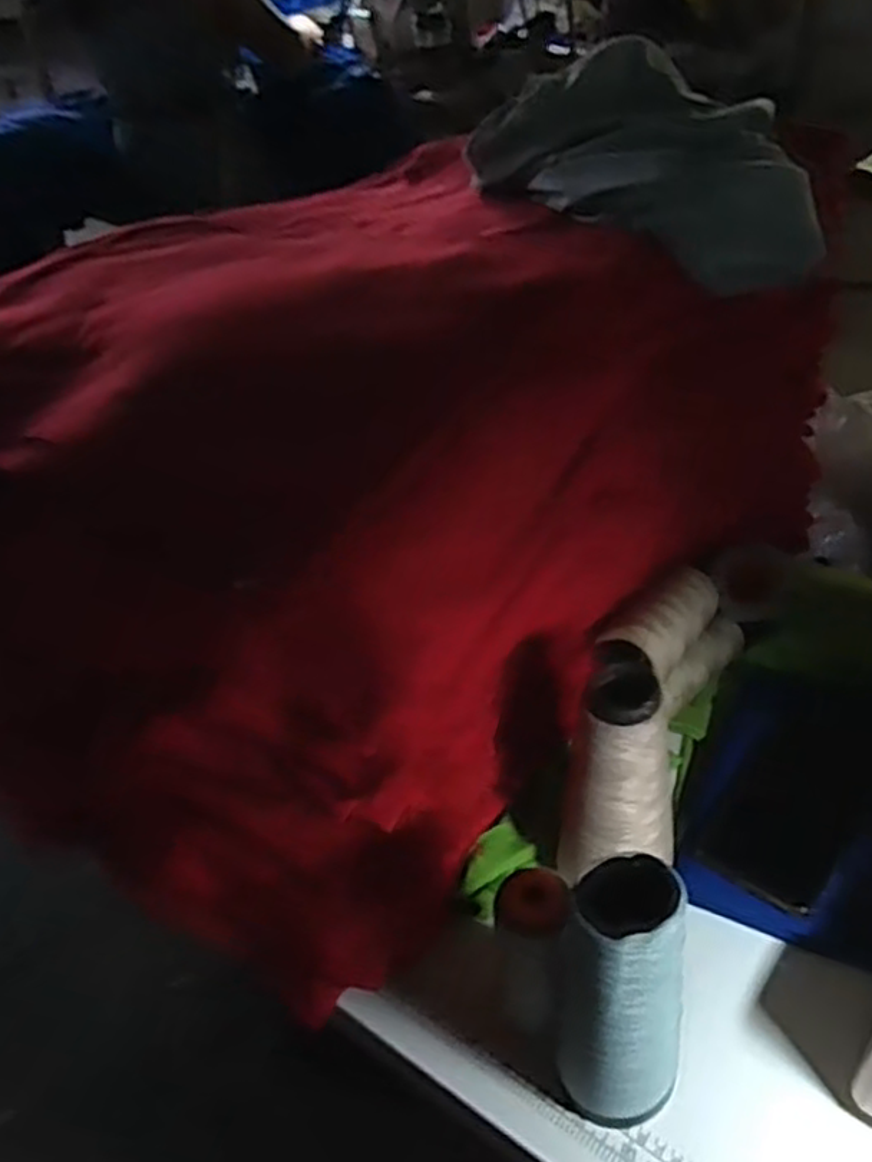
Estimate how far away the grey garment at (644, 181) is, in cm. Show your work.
Opposite edges: (488, 117), (823, 266)
Real span ≈ 27.7 cm
Span in pixels = √((823 - 488)² + (266 - 117)²) = 367 px
Focal length ≈ 920 px
Depth = focal length × real span / span in pixels = 920 × 27.7 / 367 = 69.4 cm
